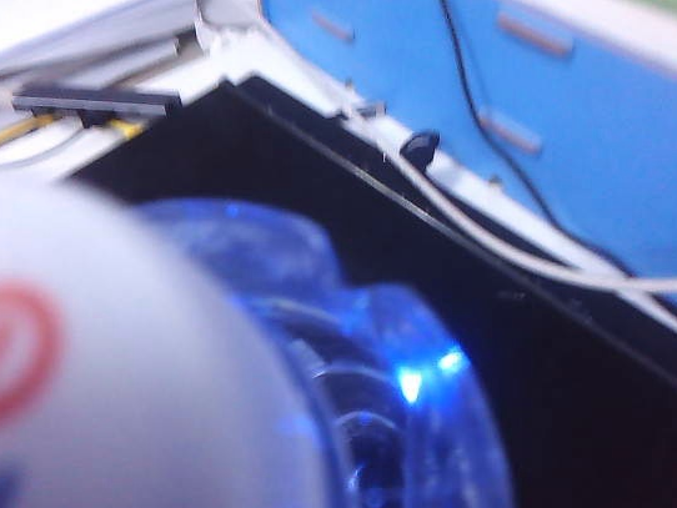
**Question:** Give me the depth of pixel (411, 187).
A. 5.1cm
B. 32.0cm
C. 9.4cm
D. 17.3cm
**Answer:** B

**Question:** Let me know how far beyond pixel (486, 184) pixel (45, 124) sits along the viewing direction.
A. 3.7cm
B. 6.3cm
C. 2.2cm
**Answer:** B

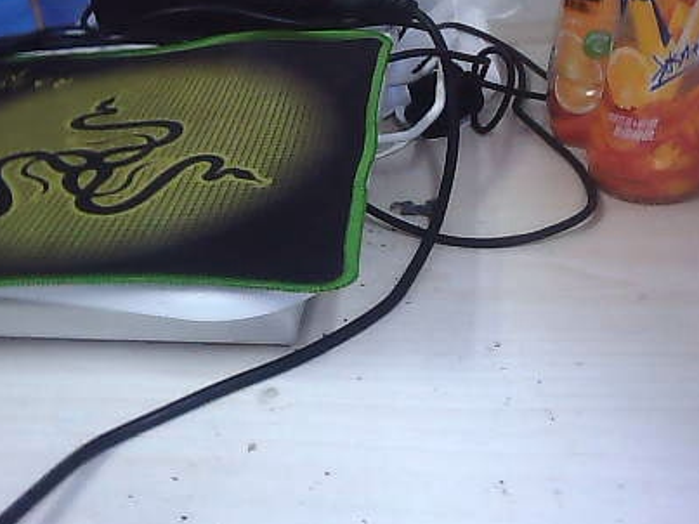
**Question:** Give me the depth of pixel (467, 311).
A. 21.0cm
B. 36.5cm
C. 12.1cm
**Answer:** B

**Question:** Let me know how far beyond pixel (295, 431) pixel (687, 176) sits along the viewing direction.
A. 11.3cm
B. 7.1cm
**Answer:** A

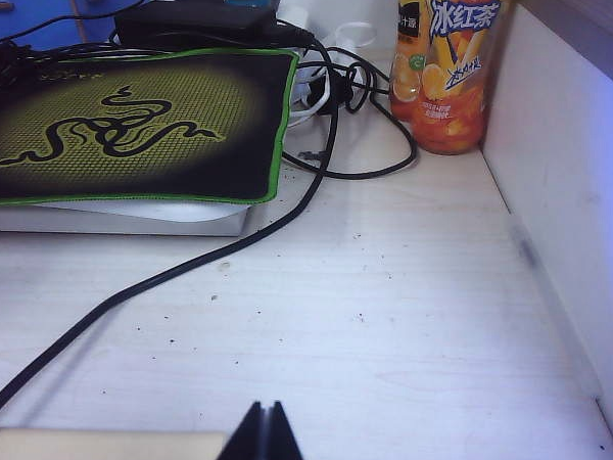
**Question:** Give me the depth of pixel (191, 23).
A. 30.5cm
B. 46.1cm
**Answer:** B

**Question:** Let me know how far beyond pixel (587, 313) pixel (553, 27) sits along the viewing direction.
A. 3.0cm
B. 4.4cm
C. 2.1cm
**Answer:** B

